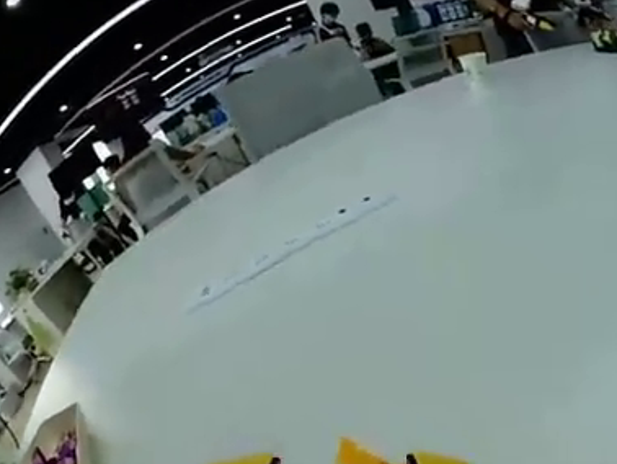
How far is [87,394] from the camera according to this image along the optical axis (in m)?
0.38

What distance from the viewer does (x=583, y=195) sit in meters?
0.25

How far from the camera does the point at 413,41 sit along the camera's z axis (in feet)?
8.02

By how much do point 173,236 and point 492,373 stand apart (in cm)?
74.5

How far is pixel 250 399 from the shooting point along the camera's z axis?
23.8cm

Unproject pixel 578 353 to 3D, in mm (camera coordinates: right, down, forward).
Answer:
(152, 62, 142)

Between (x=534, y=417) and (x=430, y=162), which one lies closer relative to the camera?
(x=534, y=417)

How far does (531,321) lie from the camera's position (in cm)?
17.9

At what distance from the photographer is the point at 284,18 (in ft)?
17.46

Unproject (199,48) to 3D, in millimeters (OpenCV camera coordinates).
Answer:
(-1941, -3300, 5278)

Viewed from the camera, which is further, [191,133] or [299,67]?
[191,133]

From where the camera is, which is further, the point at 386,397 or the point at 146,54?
the point at 146,54

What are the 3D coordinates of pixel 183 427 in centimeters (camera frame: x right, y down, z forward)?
(-11.1, 15.9, 24.5)

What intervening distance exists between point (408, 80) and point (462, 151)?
2398mm

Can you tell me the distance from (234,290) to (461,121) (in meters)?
0.46

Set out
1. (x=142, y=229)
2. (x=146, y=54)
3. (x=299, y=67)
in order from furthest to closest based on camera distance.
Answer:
1. (x=146, y=54)
2. (x=142, y=229)
3. (x=299, y=67)

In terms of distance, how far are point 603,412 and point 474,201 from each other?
242 mm

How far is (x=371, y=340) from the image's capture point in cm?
23.2

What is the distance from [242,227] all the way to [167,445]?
374 mm

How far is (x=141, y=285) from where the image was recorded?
24.00 inches

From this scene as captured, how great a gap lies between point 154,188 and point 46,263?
3.47 meters

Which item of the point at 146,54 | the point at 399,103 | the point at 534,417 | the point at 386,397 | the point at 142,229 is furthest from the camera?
the point at 146,54

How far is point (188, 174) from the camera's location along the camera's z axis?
2.08 meters
